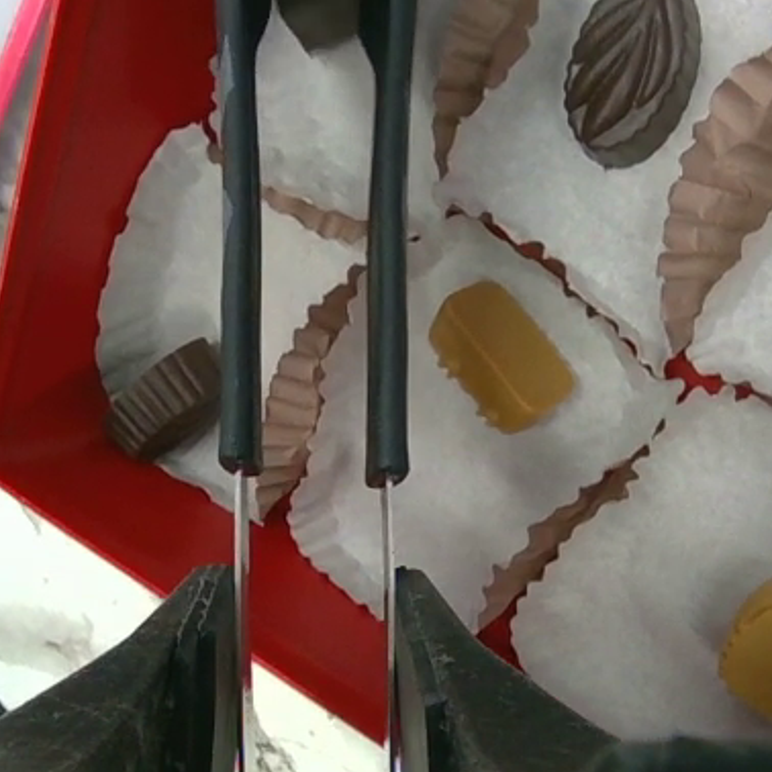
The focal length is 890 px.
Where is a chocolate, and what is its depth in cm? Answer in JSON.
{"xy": [640, 37], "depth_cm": 16.7}
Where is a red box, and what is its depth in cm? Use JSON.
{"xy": [123, 90], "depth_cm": 19.0}
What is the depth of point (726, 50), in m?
0.165
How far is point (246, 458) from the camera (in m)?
0.134
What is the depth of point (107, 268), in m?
0.216
